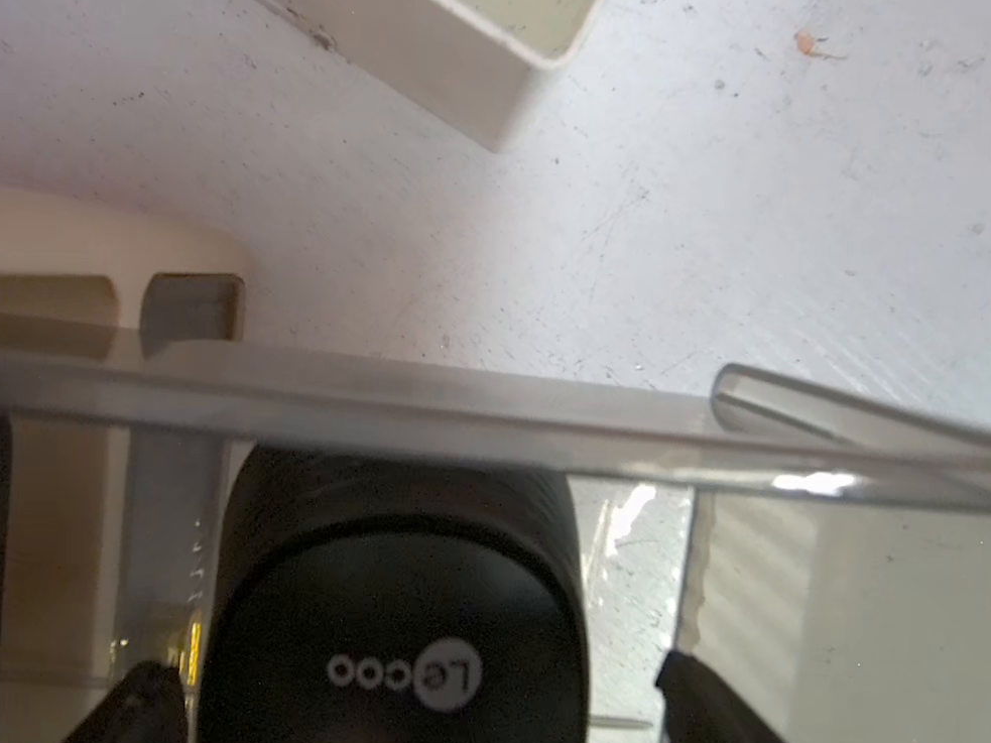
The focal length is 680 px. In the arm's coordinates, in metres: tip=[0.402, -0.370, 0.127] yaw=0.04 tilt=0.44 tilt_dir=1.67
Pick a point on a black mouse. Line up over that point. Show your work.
Black mouse: at (394, 667)
Where the gripper would land: (413, 703)
Offset right in the image ≈ -0.002 m
Offset up in the image ≈ 0.007 m
Image right, in the arm's axes = (cos(yaw), sin(yaw)) = (cos(0.04), sin(0.04)) = (0.999, 0.040)
Image up, in the arm's axes = (-sin(yaw), cos(yaw)) = (-0.040, 0.999)
Move = offset right × image right + offset up × image up = -0.002 × (0.999, 0.040) + 0.007 × (-0.040, 0.999) = (-0.002, 0.007) m
Target = tip + move = (0.402, -0.370) + (-0.002, 0.007) = (0.400, -0.363) m
Length of the move = √((-0.002)² + 0.007²) = 0.007 m
Lined up before the move (within 0.02 m)? 0.007 < 0.02, so yes
